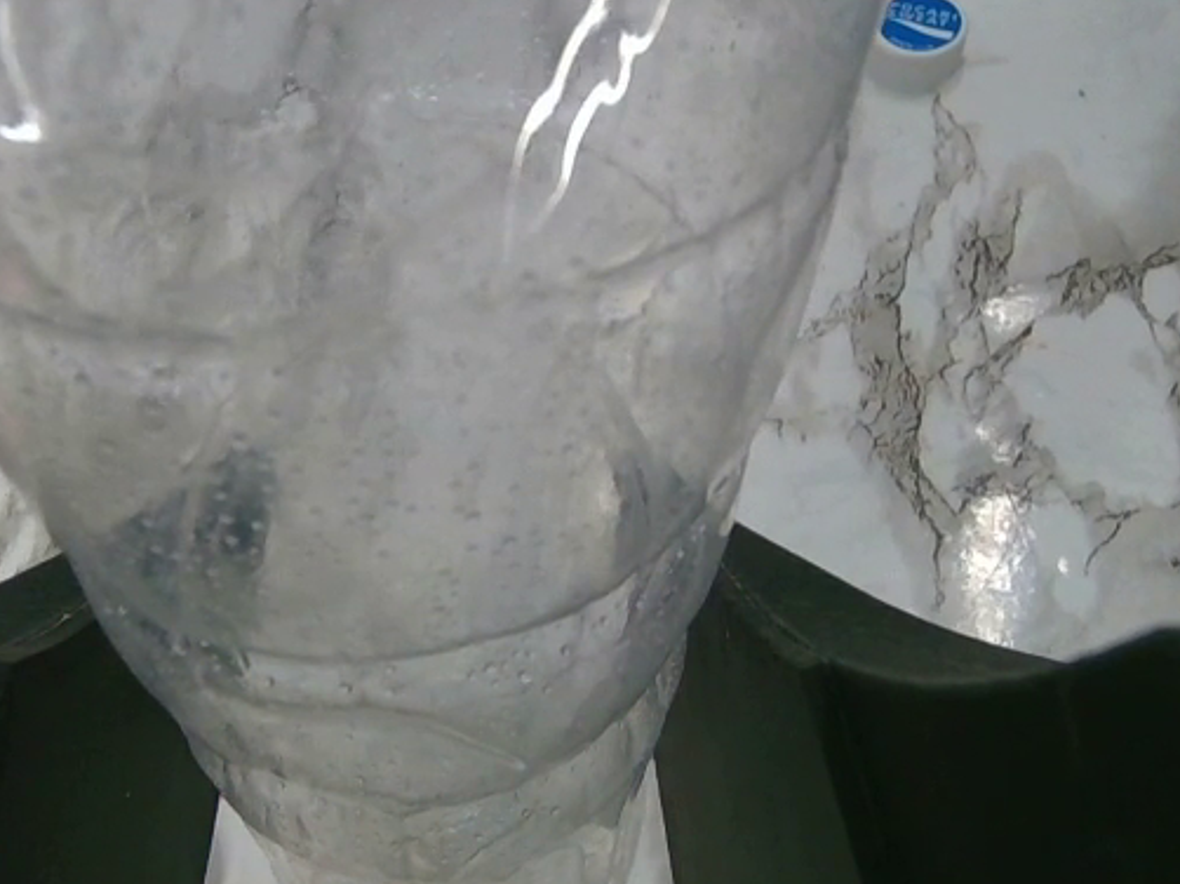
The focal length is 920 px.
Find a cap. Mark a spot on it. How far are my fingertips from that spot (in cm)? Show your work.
Where the fingertips would meet: pixel (444, 473), depth: about 14.9 cm
Cap: pixel (924, 34), depth: about 28.0 cm
Ahead = object depth - fingertip depth = 28.0 - 14.9 = 13.1 cm
Right of the fingertips: about 14.2 cm
Down from the fingertips: about -11.8 cm
Distance = sqrt(ahead^2 + right^2 + down^2) = sqrt(13.1^2 + 14.2^2 + (-11.8)^2) = 22.6 cm
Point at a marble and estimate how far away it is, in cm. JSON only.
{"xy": [990, 445], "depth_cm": 23.6}
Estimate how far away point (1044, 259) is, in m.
0.256
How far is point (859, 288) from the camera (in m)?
0.263
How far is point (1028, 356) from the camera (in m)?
0.245
